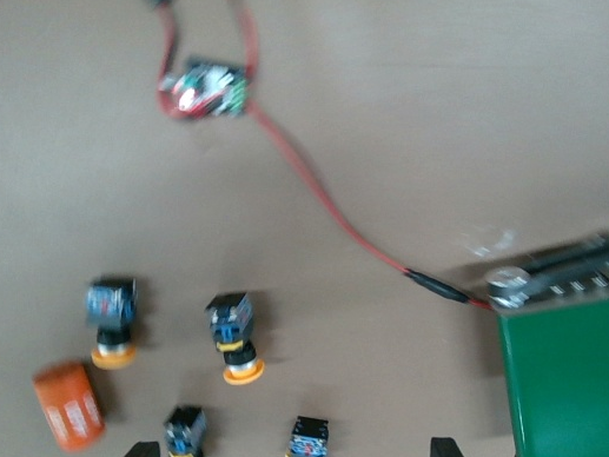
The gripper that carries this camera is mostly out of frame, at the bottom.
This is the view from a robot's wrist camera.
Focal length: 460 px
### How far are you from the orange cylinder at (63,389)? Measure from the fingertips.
Approximately 0.369 m

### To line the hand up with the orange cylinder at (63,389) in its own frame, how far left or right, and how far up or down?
0.245 m to the left, 0.070 m down

